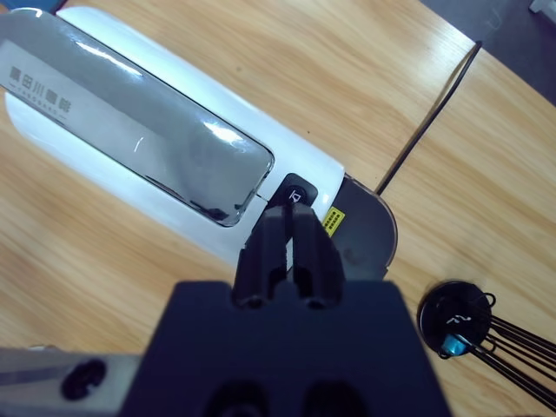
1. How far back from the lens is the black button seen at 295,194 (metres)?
0.141
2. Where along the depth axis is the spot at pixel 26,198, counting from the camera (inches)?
13.5
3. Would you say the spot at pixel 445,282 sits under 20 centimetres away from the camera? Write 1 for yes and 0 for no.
0
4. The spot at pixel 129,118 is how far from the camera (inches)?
5.4
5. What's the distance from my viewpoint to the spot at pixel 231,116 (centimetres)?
14.5
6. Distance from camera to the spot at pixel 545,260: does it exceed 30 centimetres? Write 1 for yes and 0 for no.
1
